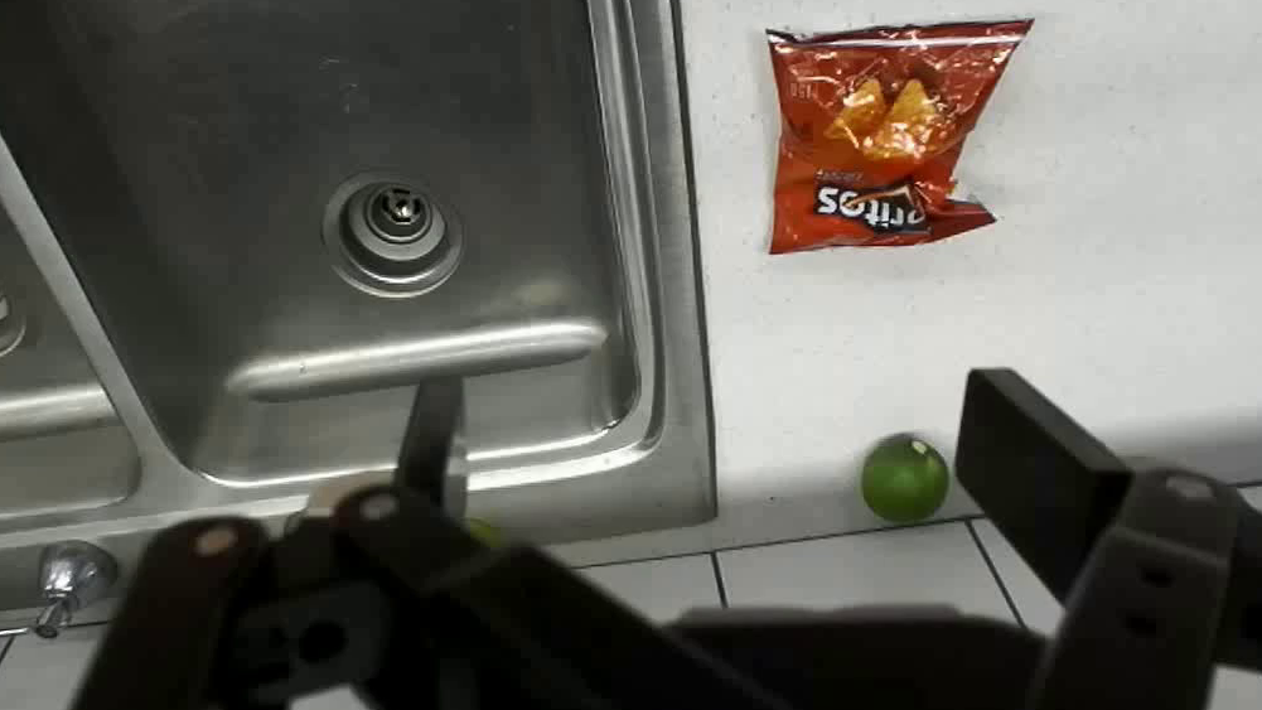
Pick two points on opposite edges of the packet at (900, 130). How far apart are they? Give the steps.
True size ≈ 12.5 cm
Edge pixels: (896, 26), (905, 244)
Size in pixels = sqrt((905 - 896)^2 + (244 - 26)^2) = 218 px
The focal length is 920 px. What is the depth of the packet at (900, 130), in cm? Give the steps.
Distance from the camera = focal length * true size / size in pixels = 920 * 12.5 / 218 = 52.8 cm
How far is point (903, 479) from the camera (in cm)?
67.7
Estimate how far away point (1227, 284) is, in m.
0.612
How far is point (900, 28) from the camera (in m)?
0.489
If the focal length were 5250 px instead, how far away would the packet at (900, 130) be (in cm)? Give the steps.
Distance from the camera = focal length * true size / size in pixels = 5250 * 12.5 / 218 = 301.0 cm
